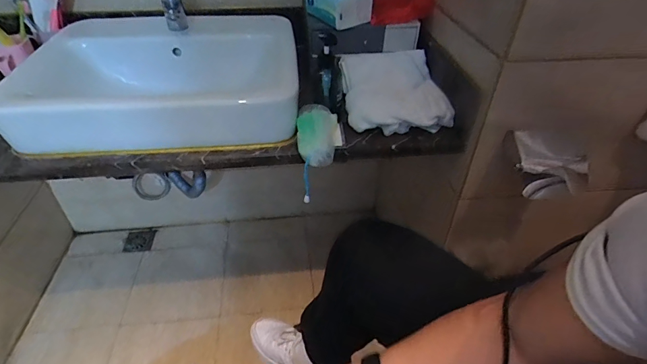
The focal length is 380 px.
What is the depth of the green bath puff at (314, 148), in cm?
70.0
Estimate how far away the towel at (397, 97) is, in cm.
80.5
